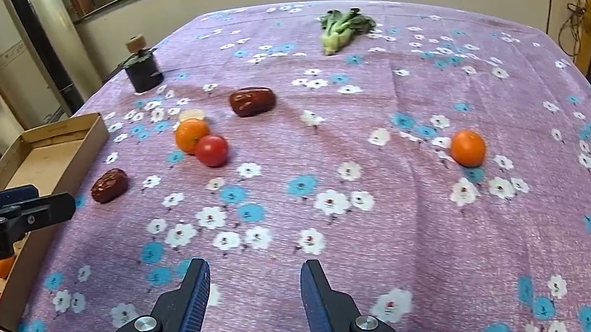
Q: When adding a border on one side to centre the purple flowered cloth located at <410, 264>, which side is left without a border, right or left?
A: Left.
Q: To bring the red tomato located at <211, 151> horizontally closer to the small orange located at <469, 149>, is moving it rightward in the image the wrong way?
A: No.
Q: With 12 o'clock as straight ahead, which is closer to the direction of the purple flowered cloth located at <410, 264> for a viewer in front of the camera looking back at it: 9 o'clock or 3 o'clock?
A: 9 o'clock.
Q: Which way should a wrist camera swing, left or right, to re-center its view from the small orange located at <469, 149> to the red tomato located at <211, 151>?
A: Left.
